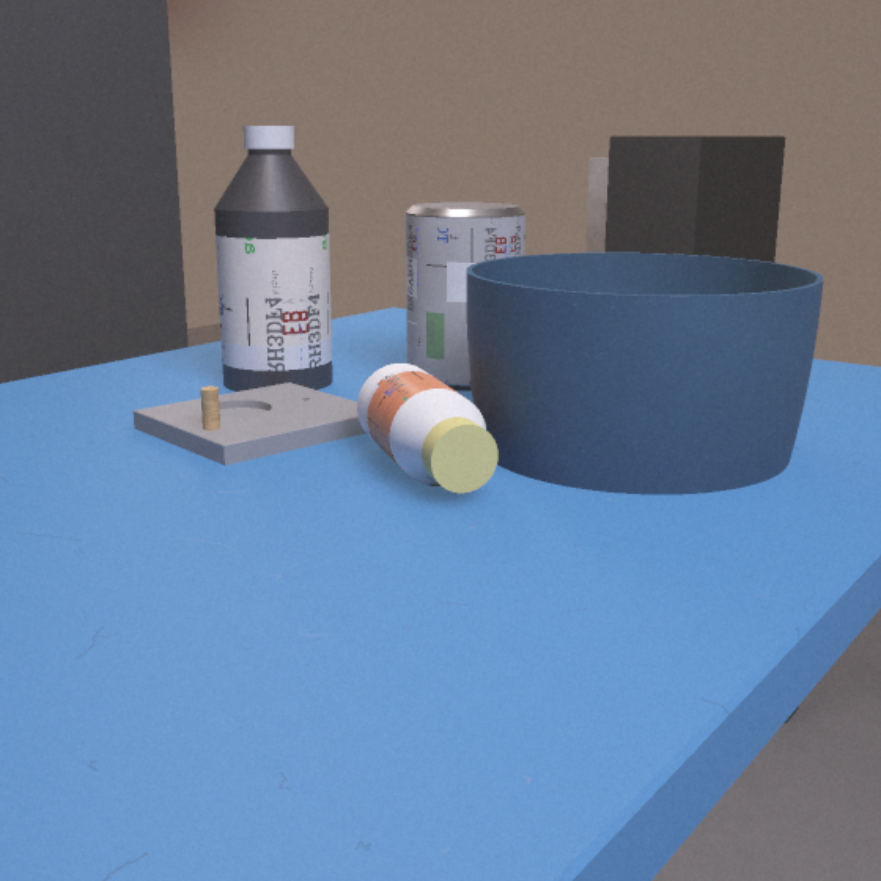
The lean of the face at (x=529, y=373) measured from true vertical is 4°.
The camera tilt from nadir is 74°.
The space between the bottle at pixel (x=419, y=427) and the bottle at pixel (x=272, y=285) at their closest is 12.9 centimeters.
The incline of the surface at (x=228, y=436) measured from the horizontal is 2°.
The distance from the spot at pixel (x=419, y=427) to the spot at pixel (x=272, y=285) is 21.3 centimeters.
